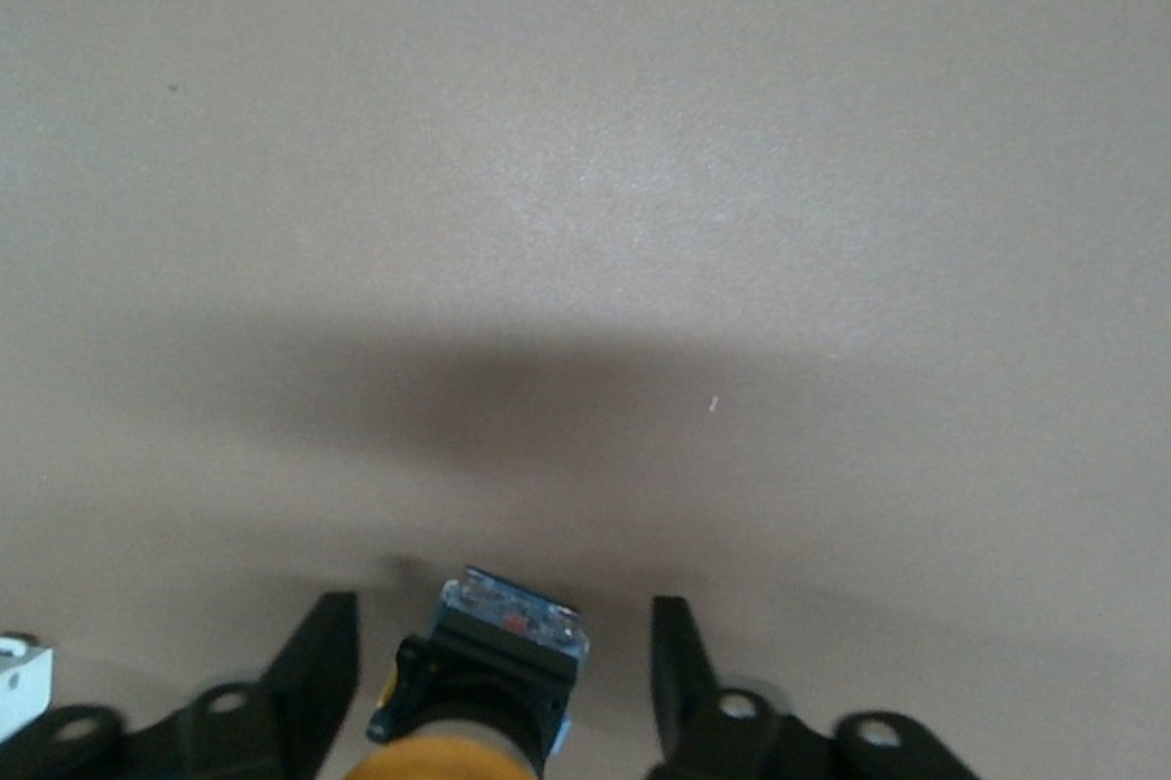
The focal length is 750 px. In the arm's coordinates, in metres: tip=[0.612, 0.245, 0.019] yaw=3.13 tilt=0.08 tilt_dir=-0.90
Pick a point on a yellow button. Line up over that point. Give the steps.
Yellow button: at (458, 773)
Where the gripper would land: (509, 634)
Error right in the picture ≈ -0.003 m
Error up in the picture ≈ -0.002 m
Picture right, in the arm's axes = (cos(yaw), sin(yaw)) = (cos(3.13), sin(3.13)) = (-1.000, 0.012)
Picture up, in the arm's axes = (-sin(yaw), cos(yaw)) = (-0.012, -1.000)
Move = error right × picture right + error up × picture up = -0.003 × (-1.000, 0.012) + (-0.002) × (-0.012, -1.000) = (0.003, 0.002) m
New position = tip + move = (0.612, 0.245) + (0.003, 0.002) = (0.615, 0.247) m
Distance to move = √(0.003² + 0.002²) = 0.004 m
Lined up before the move (within 0.02 m)? 0.004 < 0.02, so yes
